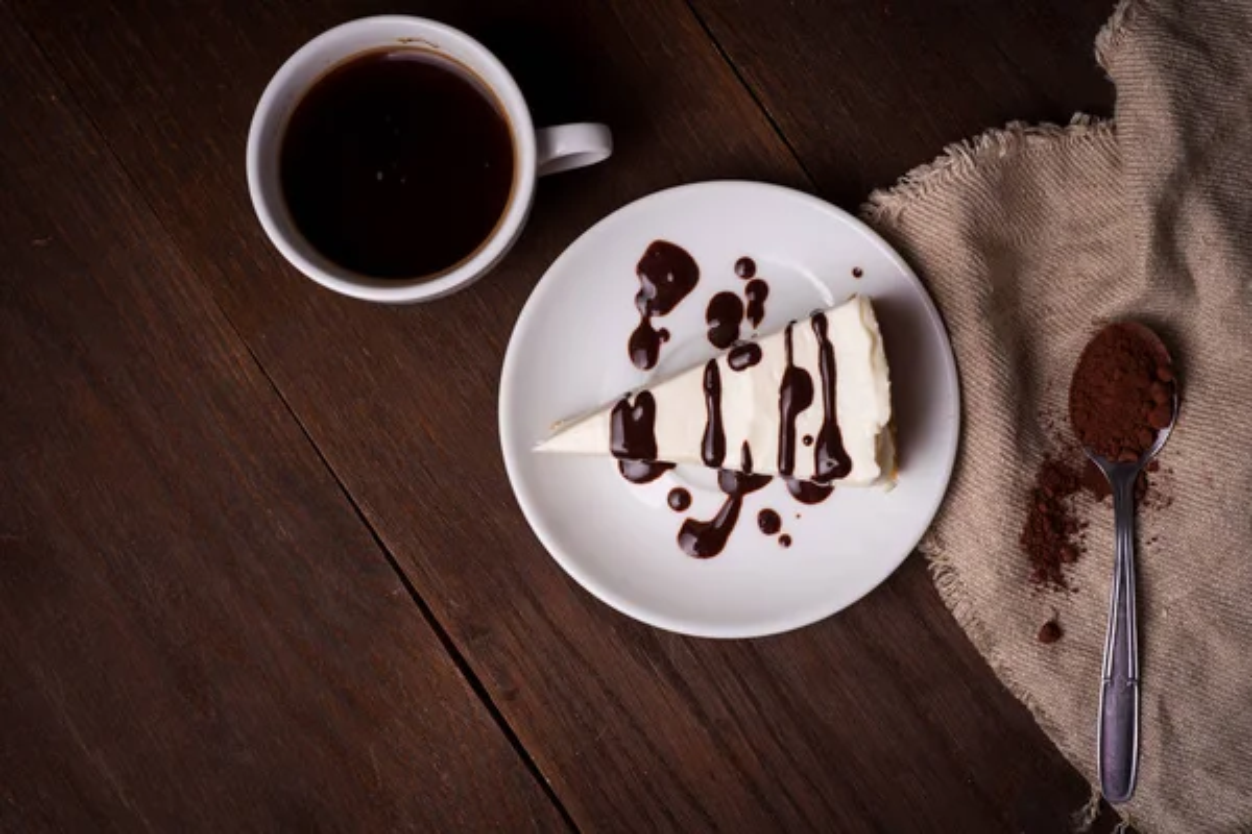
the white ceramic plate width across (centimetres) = 13.9
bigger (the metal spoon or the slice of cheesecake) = metal spoon
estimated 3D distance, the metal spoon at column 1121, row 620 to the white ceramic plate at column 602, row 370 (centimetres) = 17.8
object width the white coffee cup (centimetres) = 8.1
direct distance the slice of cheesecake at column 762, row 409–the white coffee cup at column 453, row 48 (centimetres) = 14.0
